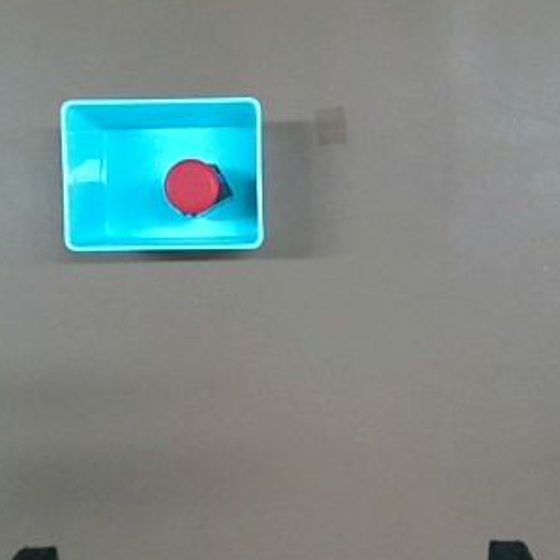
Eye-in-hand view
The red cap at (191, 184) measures 0.038 m across.
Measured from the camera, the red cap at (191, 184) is 0.514 m away.
